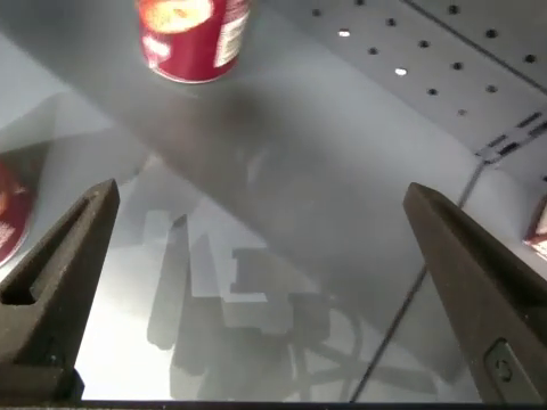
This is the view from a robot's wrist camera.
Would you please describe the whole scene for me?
The view looks between two dark gripper fingers at a shiny, grey metal-like surface, with a perforated panel at the upper right. A red can with a picture on its label stands near the top, and parts of other reddish items show at the left and right edges. Shadows, including one that appears to be the gripper's, fall across the surface.
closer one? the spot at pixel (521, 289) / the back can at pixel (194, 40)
spot at pixel (521, 289)
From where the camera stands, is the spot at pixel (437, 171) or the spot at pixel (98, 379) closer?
spot at pixel (98, 379)
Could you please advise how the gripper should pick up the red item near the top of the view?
Please close the fingers gently around its curved sides and lift it straight up, keeping it level.
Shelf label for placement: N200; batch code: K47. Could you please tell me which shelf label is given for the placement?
Shelf label N200.
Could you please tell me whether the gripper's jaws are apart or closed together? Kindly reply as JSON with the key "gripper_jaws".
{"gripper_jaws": "apart"}
